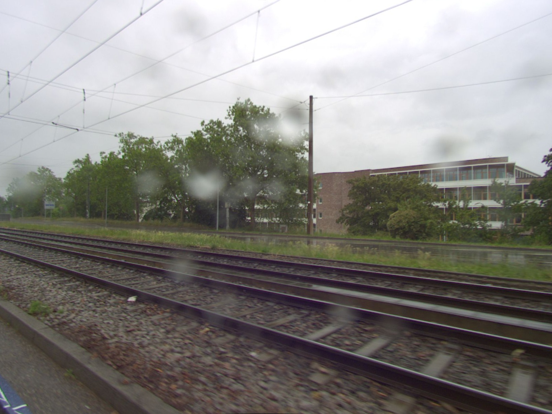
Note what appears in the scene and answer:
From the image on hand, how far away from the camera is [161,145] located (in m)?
44.7

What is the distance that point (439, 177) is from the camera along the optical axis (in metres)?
77.9

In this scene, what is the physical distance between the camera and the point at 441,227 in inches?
1196

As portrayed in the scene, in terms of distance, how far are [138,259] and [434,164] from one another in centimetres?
7973

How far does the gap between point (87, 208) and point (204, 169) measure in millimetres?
52039

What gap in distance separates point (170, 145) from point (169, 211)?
11973 millimetres

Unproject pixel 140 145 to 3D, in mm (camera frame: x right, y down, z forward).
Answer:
(-21261, -9313, 53169)

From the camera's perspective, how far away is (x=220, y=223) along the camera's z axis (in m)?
41.9

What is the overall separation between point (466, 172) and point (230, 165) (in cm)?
5570

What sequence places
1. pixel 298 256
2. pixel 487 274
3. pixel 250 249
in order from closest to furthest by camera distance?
1. pixel 487 274
2. pixel 298 256
3. pixel 250 249

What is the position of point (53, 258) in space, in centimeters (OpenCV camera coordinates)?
(-738, 166, 1116)

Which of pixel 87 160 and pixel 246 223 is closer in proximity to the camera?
pixel 246 223

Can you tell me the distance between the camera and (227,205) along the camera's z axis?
4365 cm

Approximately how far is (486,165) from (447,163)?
25.8ft

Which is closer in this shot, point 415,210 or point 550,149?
point 415,210

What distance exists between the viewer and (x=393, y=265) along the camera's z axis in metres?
9.04

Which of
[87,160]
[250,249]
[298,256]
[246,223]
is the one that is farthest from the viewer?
[87,160]

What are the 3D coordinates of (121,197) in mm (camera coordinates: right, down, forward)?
(-24366, -1526, 53514)

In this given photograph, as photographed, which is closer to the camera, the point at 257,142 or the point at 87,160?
the point at 257,142

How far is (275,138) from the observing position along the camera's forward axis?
35.0m

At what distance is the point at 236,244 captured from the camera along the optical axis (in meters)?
13.4

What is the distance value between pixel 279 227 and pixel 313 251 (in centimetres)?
3297

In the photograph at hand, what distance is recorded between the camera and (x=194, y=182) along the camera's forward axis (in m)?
36.3
